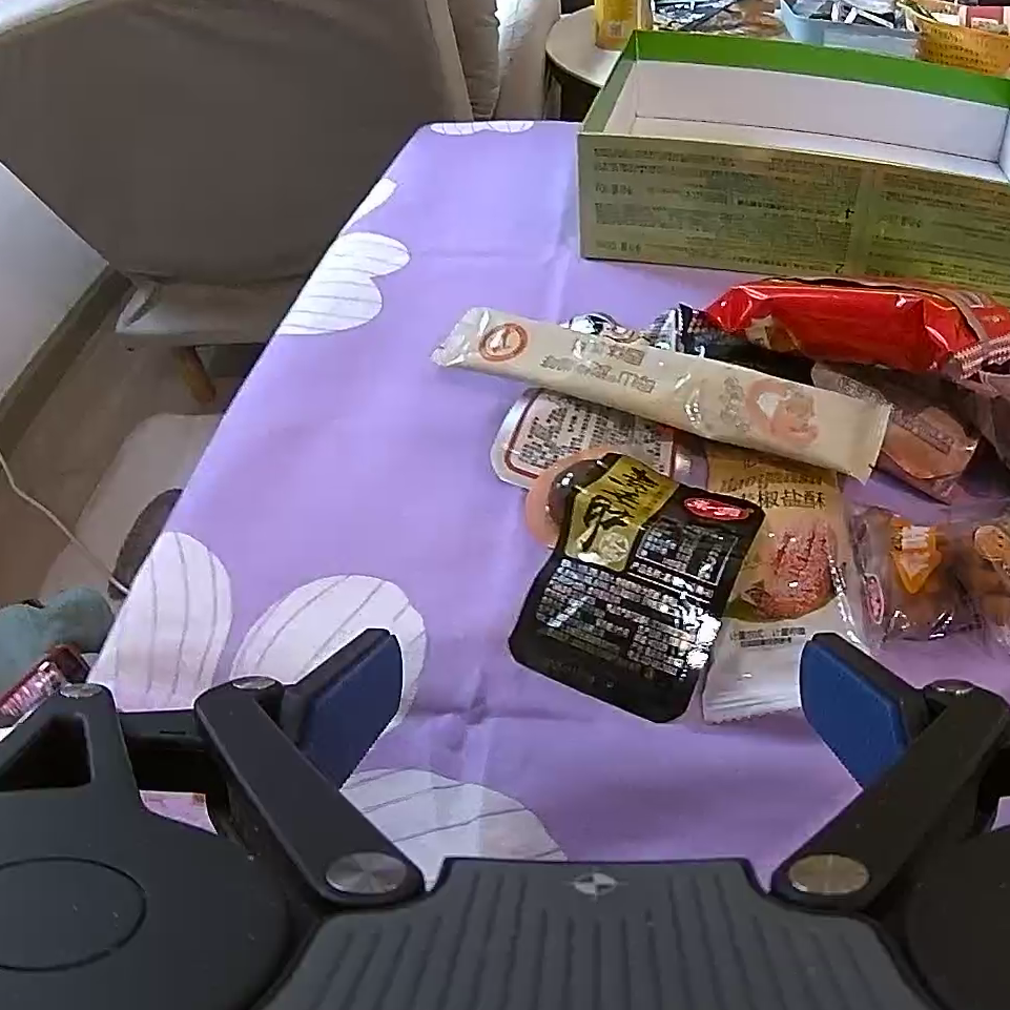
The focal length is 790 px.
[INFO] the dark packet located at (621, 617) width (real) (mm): 55
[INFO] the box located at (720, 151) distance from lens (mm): 335
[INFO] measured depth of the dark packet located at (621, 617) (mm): 225
